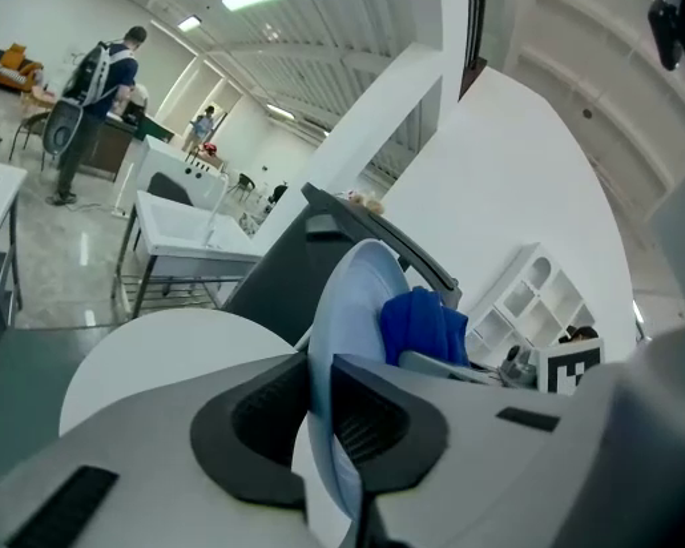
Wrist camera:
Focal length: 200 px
how far away is point x=260, y=248 from the camera in this shot
A. 2.5 m
B. 5.2 m
C. 1.2 m
C
Tell me which of point x=224, y=152 and point x=182, y=258 is more distant from the lens.
A. point x=182, y=258
B. point x=224, y=152
B
Give me the depth of point x=238, y=161.
A. 4.2 m
B. 8.2 m
A
Can you estimate how far point x=430, y=206 is from point x=238, y=161?
A. 9.4 m
B. 4.8 m
C. 2.4 m
B
does point x=430, y=206 sit further than 1 m away from the lens
A. No
B. Yes
B
Point x=260, y=248 and point x=212, y=190: distance?
A. 1.3 m
B. 0.7 m
C. 2.5 m
D. 0.4 m
C
Find the distance between point x=212, y=190 and the camera.
A. 2.7 m
B. 4.0 m
A
Tell me the distance between point x=166, y=186 and point x=224, y=152.
A. 20.6 m
B. 4.3 m
C. 45.2 m
D. 9.4 m
B
